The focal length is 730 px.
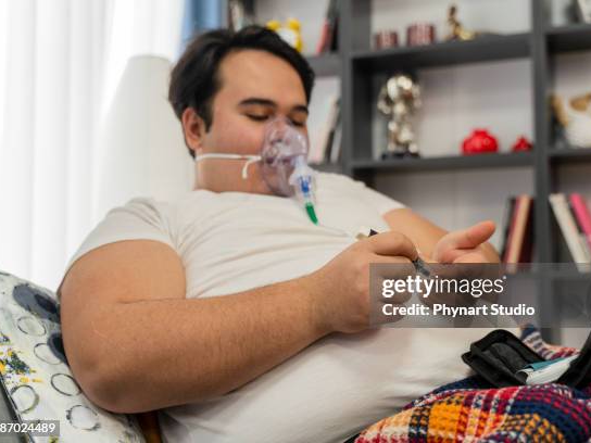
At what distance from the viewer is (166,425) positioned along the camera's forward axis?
1.09m

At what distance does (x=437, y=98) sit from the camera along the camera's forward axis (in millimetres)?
2847

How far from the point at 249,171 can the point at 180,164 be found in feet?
2.06

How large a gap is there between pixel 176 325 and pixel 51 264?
1.09 m

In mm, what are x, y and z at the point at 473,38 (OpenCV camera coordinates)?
(634, -654, 2592)

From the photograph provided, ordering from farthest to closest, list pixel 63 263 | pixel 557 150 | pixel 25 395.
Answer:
pixel 557 150
pixel 63 263
pixel 25 395

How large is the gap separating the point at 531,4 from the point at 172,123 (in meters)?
1.30

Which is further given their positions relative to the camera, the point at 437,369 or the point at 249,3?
the point at 249,3

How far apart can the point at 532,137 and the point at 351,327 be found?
194cm

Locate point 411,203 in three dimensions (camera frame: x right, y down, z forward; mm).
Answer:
(457, -71, 2871)

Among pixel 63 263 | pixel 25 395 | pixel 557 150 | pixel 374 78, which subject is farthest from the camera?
pixel 374 78

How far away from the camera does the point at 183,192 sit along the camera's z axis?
2063 millimetres

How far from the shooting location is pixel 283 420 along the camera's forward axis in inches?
37.9

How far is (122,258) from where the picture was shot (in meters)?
1.08

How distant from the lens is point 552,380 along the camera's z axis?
880 millimetres

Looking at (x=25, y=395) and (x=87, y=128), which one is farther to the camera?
(x=87, y=128)

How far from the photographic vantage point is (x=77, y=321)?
0.98 m

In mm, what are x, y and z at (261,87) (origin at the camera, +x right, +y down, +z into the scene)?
(-72, -281, 1530)

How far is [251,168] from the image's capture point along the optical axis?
4.91ft

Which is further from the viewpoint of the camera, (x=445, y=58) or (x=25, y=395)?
(x=445, y=58)

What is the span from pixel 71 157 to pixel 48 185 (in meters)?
0.14

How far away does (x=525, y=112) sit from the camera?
8.91 ft

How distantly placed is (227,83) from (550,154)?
1315 mm
